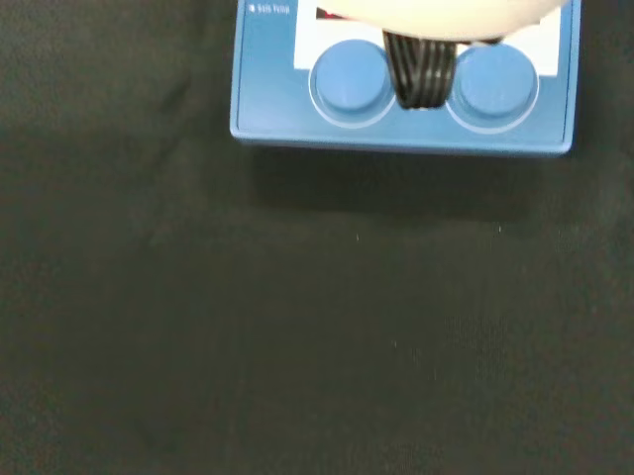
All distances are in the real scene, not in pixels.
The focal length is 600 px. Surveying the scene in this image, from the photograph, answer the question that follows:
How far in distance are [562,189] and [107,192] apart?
229 mm

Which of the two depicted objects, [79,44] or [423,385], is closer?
[423,385]

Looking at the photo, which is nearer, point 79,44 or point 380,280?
point 380,280

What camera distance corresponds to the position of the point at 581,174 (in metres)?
0.301

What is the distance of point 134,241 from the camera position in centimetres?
30.5

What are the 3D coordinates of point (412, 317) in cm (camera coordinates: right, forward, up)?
(4.3, 28.2, -3.7)

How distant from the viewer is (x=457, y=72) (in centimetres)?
27.7

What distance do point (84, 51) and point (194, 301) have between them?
0.543ft

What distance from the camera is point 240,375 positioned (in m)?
0.277

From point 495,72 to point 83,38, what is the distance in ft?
0.762

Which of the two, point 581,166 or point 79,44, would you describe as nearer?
point 581,166

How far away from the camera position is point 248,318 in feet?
0.942

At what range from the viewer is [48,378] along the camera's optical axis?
0.282 m

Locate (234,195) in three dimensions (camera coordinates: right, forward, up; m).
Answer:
(-0.044, 0.310, 0.022)

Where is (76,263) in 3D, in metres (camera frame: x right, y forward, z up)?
(-0.121, 0.303, -0.013)

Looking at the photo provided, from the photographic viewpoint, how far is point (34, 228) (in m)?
0.312

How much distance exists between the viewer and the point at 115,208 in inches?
12.30

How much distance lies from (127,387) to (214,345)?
0.043m

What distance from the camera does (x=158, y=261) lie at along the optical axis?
0.986ft

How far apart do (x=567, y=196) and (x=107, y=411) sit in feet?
0.783

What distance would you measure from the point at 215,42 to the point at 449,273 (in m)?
0.185
